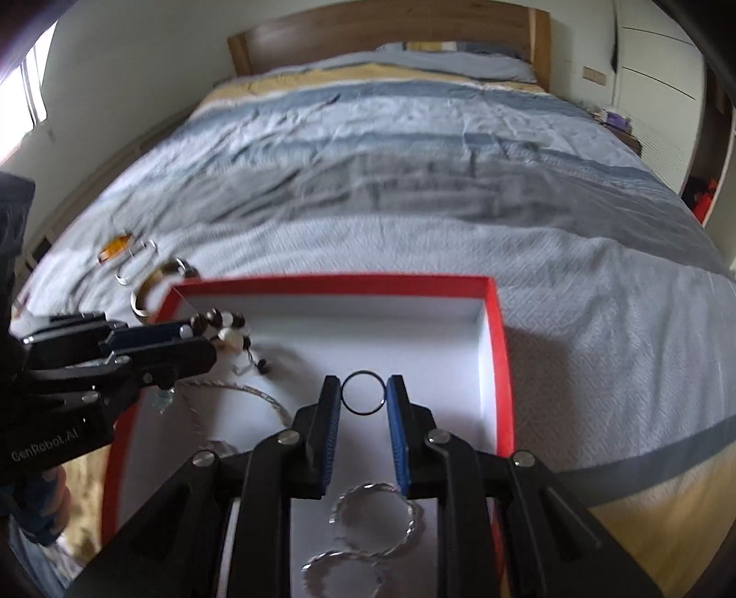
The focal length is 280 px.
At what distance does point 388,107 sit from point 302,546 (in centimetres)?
68.6

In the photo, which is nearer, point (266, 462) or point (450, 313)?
point (266, 462)

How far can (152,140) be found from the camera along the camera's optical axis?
1168 mm

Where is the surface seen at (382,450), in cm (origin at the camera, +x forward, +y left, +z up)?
(12.5, -0.9, -6.9)

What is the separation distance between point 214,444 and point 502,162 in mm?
395

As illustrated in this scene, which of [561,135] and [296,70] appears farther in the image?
[296,70]

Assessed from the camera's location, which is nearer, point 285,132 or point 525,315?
point 525,315

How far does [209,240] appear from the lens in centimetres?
25.6

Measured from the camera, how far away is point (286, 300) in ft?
0.532

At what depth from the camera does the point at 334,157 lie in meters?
0.336

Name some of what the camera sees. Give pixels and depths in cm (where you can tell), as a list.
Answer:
- thin black ring [363,394]
- red box [498,349]: 11.0 cm

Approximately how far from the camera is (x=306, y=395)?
0.147 metres

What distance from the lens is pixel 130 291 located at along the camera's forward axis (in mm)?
229

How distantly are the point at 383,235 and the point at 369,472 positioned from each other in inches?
6.47

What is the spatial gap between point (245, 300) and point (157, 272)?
16.3 cm

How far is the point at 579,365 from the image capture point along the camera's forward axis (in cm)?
12.6

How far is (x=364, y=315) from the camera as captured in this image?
0.161 meters

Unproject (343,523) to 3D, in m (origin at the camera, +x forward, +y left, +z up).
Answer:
(0.106, 0.010, -0.102)
